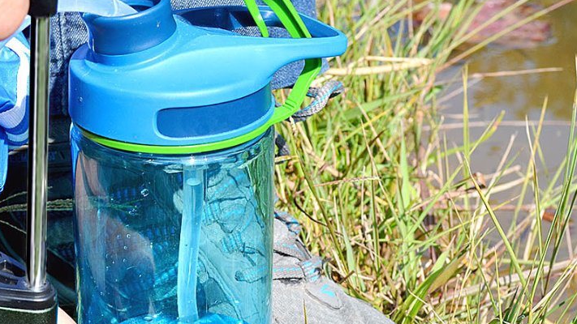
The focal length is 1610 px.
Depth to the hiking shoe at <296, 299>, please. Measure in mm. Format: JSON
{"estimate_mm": 792}
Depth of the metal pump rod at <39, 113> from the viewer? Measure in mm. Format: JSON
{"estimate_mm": 554}
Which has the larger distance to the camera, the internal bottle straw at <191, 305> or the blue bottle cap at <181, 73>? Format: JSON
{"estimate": "internal bottle straw"}
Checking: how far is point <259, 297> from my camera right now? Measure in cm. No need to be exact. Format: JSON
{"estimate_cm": 70}
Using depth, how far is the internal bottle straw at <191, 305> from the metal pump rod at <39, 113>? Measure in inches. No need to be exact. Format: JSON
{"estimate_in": 6}
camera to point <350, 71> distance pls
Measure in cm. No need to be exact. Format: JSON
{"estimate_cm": 100}
